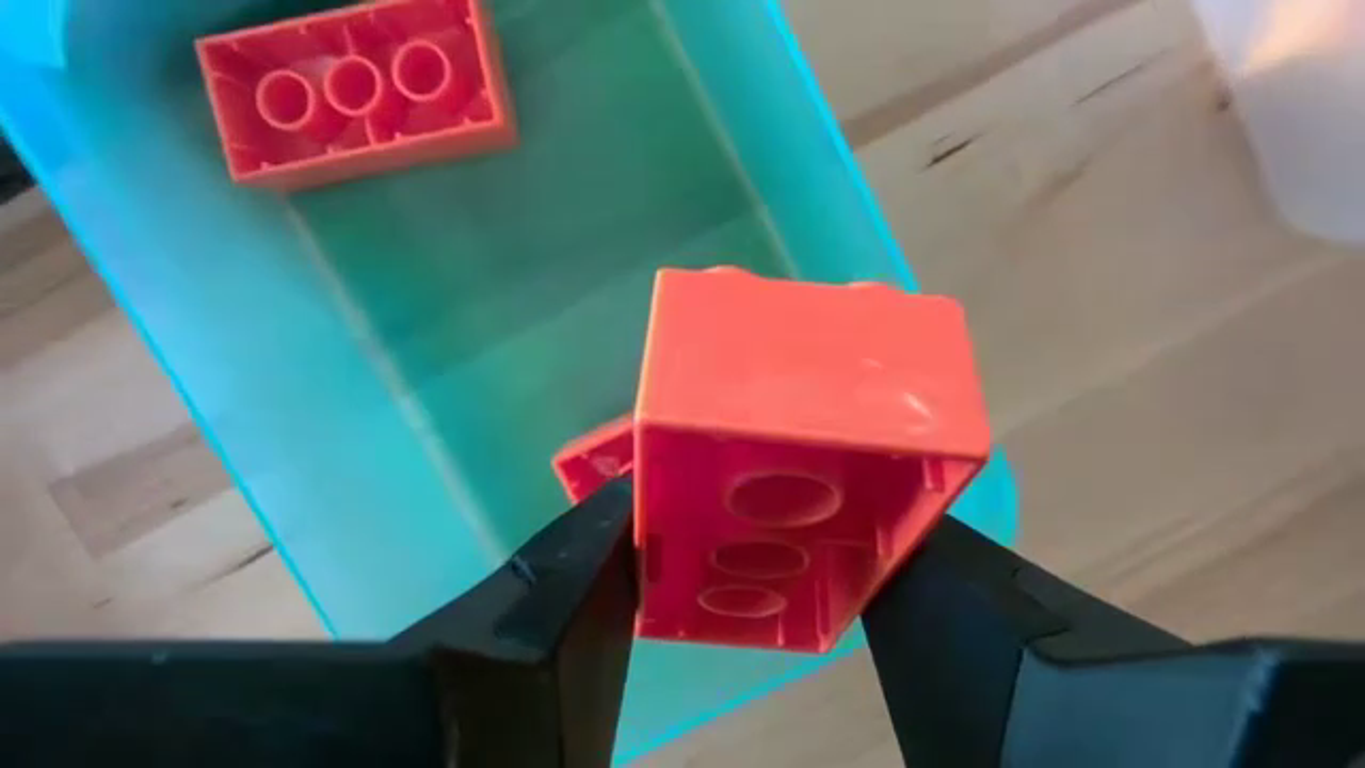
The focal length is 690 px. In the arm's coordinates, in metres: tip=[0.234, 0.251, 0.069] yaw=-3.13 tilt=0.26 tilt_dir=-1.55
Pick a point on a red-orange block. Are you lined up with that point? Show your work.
Red-orange block: pixel (800, 461)
Going straight down, the gripper lands at: (751, 511)
Gap right in the picture ≈ 0.001 m
Gap up in the picture ≈ 0.016 m
Picture right, in the arm's axes = (cos(yaw), sin(yaw)) = (cos(-3.13), sin(-3.13)) = (-1.000, -0.012)
Picture up, in the arm's axes = (-sin(yaw), cos(yaw)) = (0.012, -1.000)
Move = gap right × picture right + gap up × picture up = 0.001 × (-1.000, -0.012) + 0.016 × (0.012, -1.000) = (-0.001, -0.016) m
Target = tip + move = (0.234, 0.251) + (-0.001, -0.016) = (0.233, 0.235) m
Length of the move = √((-0.001)² + (-0.016)²) = 0.016 m
Lined up (within 0.02 m)? 0.016 < 0.02, so yes
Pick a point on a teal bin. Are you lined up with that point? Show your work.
Teal bin: pixel (534, 254)
Going straight down, the gripper lands at: (751, 511)
Gap right in the picture ≈ -0.051 m
Gap up in the picture ≈ 0.049 m
Picture right, in the arm's axes = (cos(yaw), sin(yaw)) = (cos(-3.13), sin(-3.13)) = (-1.000, -0.012)
Picture up, in the arm's axes = (-sin(yaw), cos(yaw)) = (0.012, -1.000)
Move = gap right × picture right + gap up × picture up = -0.051 × (-1.000, -0.012) + 0.049 × (0.012, -1.000) = (0.052, -0.048) m
Target = tip + move = (0.234, 0.251) + (0.052, -0.048) = (0.286, 0.203) m
Length of the move = √(0.052² + (-0.048)²) = 0.071 m
Lined up (within 0.02 m)? 0.071 ≥ 0.02, so no
